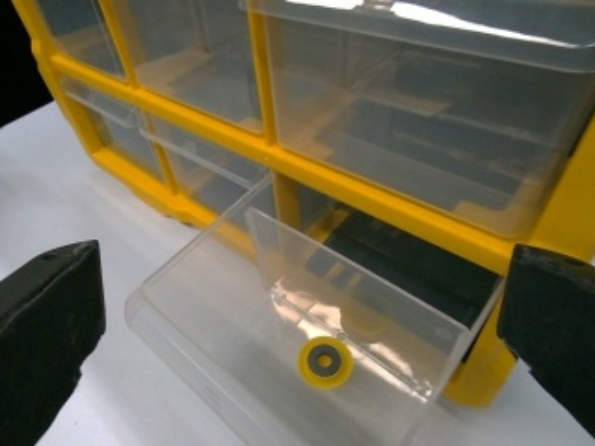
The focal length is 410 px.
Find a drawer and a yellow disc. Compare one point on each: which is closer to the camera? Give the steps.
Drawer: at (311, 314), depth ≈ 25.5 cm
Yellow disc: at (324, 355), depth ≈ 21.9 cm
Depths: 21.9 < 25.5
Closer: yellow disc
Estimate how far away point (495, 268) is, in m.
0.148
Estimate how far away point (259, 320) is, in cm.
27.0
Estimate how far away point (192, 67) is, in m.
0.213
